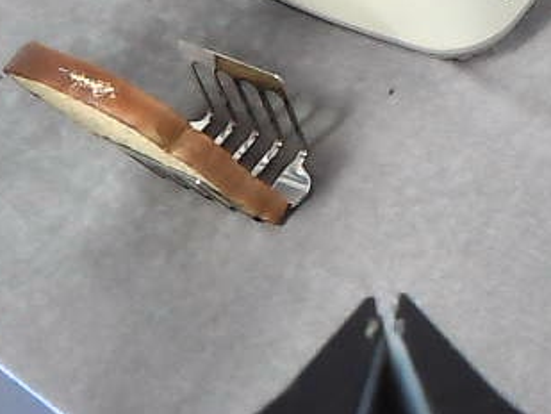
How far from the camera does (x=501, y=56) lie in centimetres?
46.9

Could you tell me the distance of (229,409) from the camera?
0.433m

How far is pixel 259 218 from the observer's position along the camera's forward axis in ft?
1.536

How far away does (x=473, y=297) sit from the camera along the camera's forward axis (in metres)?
0.409

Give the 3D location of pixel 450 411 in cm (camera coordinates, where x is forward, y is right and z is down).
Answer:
(9.1, 2.0, 2.3)

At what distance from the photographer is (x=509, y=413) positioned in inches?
3.58

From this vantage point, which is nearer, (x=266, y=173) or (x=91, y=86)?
(x=91, y=86)

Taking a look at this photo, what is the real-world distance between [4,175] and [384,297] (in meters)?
0.284

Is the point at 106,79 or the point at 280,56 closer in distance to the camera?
the point at 106,79

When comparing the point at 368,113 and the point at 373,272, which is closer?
the point at 373,272

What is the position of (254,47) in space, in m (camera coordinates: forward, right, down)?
(0.544, -0.015, -0.108)

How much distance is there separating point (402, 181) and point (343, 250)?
0.053 m

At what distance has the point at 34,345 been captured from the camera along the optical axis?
496 mm

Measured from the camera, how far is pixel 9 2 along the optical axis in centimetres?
65.4

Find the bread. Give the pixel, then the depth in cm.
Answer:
[141,129], 37.9 cm

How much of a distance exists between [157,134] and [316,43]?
0.181 meters

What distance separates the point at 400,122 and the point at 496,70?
6.6cm

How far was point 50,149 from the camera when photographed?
1.854 ft
